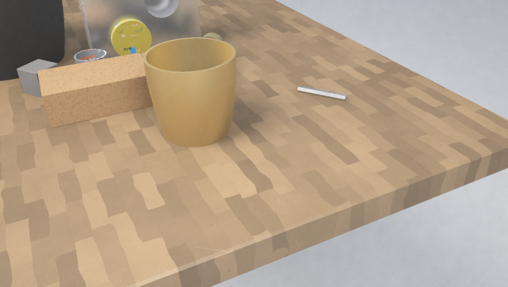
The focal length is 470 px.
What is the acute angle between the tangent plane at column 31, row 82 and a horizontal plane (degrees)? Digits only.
90
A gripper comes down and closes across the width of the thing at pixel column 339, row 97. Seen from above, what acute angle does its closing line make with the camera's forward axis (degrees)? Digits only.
26
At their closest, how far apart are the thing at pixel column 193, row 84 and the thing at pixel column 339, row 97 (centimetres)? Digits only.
9
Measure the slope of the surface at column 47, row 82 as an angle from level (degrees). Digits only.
0
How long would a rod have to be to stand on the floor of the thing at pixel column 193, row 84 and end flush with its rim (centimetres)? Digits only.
7
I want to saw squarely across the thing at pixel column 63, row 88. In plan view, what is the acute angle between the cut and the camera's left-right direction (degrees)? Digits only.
66
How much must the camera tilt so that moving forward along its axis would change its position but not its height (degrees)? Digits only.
33
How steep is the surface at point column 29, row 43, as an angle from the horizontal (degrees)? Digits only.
80
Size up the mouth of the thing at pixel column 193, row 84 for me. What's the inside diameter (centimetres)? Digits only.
8
